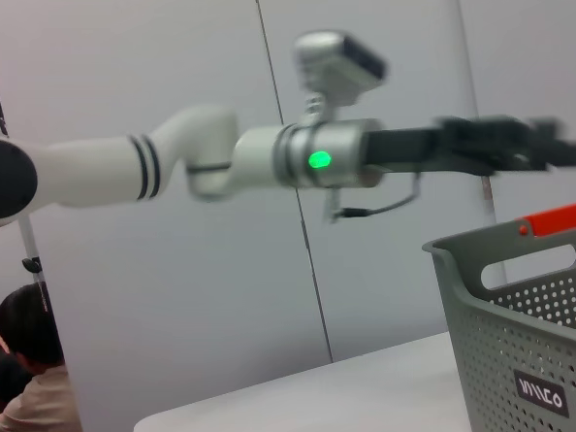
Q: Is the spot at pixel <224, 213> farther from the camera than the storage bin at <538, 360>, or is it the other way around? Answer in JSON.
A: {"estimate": "spot at pixel <224, 213>"}
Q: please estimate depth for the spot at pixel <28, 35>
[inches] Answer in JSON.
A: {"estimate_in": 33.7}
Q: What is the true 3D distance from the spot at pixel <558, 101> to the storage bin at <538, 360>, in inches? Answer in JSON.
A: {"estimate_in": 17.8}
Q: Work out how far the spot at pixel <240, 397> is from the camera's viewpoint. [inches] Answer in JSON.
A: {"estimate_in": 31.5}
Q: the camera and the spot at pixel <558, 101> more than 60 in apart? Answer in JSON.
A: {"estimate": false}
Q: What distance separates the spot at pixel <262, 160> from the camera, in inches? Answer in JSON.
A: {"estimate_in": 23.7}
